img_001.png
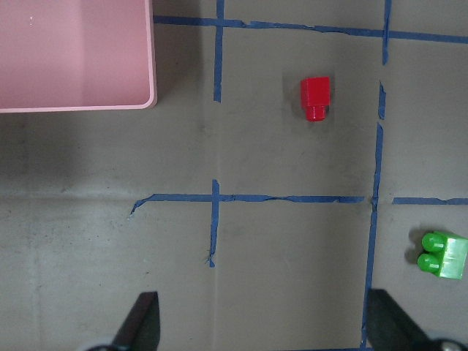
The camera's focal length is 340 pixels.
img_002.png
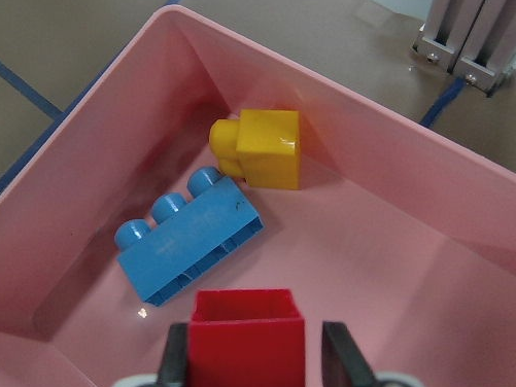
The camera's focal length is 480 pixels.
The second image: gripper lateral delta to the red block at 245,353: left by 5 millimetres
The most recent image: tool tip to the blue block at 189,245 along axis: 156 millimetres
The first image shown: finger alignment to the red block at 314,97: right by 92 millimetres, then up by 128 millimetres
